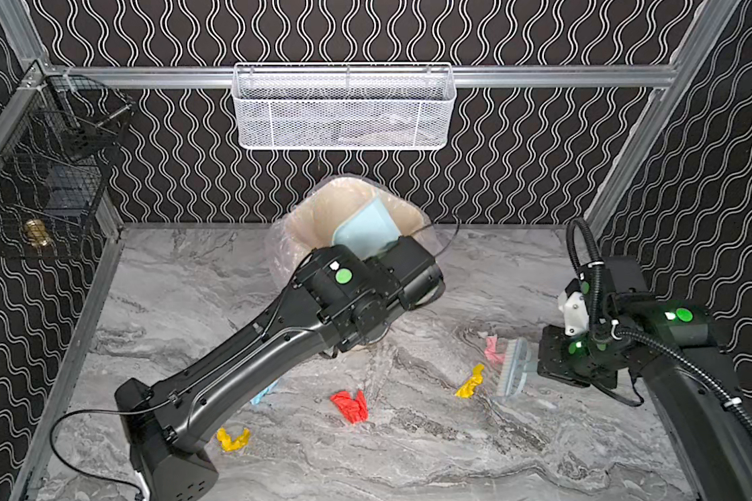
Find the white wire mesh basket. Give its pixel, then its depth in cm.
(331, 107), 104.4 cm
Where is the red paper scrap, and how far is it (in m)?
(354, 408), 0.911 m
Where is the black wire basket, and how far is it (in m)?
(40, 184), 0.941 m
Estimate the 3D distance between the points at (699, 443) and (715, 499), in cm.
4.8
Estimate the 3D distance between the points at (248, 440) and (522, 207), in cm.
84.6
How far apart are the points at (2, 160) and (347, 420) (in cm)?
71.4
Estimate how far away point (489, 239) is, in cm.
120.8
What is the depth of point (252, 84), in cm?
94.3
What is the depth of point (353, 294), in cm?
46.2
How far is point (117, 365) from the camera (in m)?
0.99
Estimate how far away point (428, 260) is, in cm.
53.7
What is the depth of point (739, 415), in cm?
44.1
